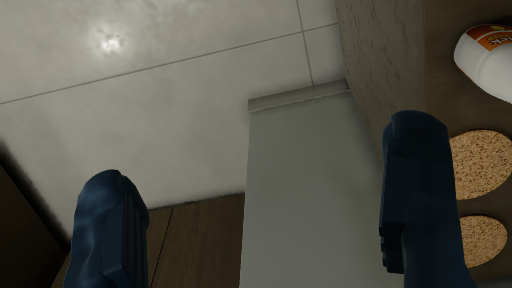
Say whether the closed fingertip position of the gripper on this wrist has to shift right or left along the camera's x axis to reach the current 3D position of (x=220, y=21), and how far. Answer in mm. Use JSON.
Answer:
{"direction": "left", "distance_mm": 101}

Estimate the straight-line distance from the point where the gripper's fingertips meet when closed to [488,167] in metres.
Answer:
0.440

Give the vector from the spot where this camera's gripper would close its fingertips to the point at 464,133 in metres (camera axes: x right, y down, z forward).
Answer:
(0.229, -0.019, 0.323)

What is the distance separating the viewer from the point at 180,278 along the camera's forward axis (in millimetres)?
1201

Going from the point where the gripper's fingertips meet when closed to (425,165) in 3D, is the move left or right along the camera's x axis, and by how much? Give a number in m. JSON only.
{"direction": "right", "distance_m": 0.039}

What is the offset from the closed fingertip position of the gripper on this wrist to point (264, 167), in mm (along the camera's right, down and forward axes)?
(20, 49, 846)

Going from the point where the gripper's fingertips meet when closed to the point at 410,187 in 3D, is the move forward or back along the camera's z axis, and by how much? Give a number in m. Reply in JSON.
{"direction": "back", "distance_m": 0.034}

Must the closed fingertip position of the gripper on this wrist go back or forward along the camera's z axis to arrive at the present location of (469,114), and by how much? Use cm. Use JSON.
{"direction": "forward", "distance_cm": 31.6}

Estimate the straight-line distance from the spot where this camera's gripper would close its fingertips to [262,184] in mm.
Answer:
798

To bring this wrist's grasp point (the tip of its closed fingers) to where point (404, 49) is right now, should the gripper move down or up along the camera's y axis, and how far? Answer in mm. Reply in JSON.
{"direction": "up", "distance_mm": 119}

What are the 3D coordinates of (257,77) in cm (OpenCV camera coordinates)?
(0.5, -20.4, 123.9)

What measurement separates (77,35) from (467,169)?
1.098 metres

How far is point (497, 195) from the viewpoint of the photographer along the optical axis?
50.0 cm

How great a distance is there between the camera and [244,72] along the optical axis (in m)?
1.231

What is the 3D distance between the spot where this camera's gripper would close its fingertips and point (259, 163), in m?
0.866

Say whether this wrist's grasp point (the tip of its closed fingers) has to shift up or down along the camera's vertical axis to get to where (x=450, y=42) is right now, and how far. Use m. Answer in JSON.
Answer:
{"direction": "up", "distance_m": 0.107}

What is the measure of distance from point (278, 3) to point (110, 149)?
0.749 metres

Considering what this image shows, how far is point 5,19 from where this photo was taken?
1156mm

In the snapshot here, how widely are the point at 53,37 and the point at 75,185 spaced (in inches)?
22.01

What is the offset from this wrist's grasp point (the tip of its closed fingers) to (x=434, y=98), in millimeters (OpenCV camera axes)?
(189, -56, 306)
